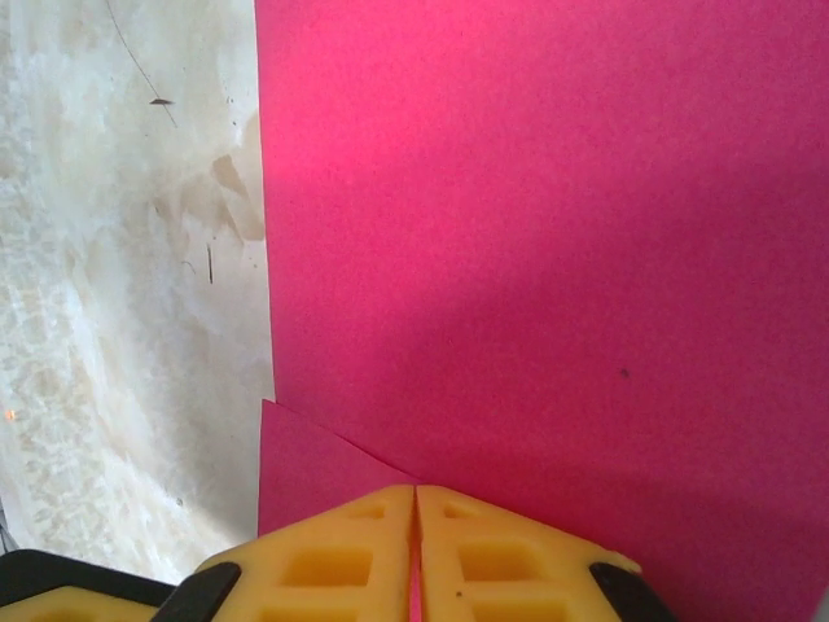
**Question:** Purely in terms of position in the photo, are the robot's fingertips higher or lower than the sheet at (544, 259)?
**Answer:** The robot's fingertips are lower in the photo.

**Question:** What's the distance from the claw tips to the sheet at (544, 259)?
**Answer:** Estimated at 0.052 metres.

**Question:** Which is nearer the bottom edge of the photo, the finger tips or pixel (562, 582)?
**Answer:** Pixel (562, 582) is closer to the bottom edge than the finger tips.

